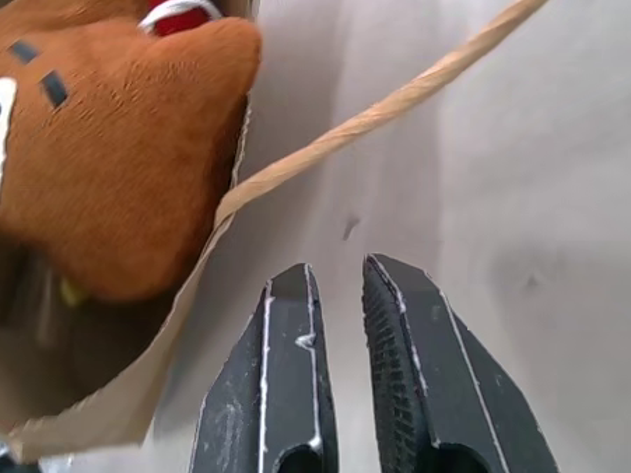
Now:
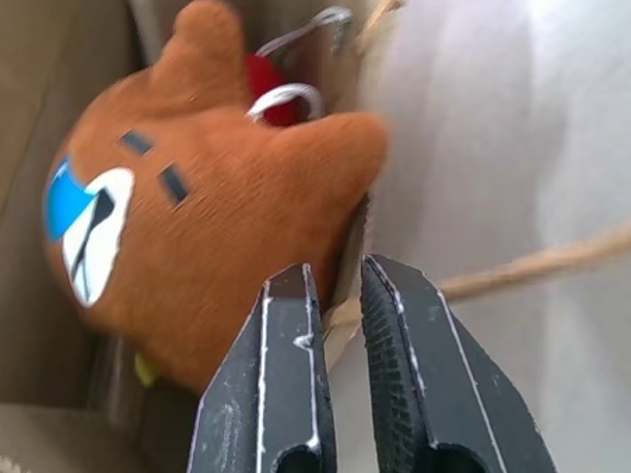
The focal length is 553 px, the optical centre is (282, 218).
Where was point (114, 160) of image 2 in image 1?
[1, 68]
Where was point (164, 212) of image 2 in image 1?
[44, 115]
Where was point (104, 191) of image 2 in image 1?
out of view
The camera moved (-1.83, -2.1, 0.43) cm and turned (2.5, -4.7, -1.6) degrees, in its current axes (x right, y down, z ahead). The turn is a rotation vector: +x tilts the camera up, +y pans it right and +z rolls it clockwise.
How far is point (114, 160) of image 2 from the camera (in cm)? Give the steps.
In image 1: (1, 68)
Lens distortion: small
Without the rotation = (1, 68) rotated by (-2.5, 4.7, 1.6) degrees = (62, 92)
Parallax in y = 92 - 160 = -68 px
Pixels from centre = 92 - 218 = -126 px
Depth = (focal length × move down - pixels from centre × move ahead) / parallax = (553 × (-2.1) - (-126) × 0.43) / (-68) = (-1161.3 - (-54.18)) / (-68) = -1107.12 / (-68) = 16.3 cm
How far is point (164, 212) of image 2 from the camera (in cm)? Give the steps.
In image 1: (44, 115)
Lens distortion: small
Without the rotation = (44, 115) rotated by (-2.5, 4.7, 1.6) degrees = (100, 137)
Parallax in y = 137 - 212 = -75 px
Pixels from centre = 137 - 218 = -81 px
Depth = (focal length × move down - pixels from centre × move ahead) / parallax = (553 × (-2.1) - (-81) × 0.43) / (-75) = (-1161.3 - (-34.83)) / (-75) = -1126.47 / (-75) = 15.0 cm
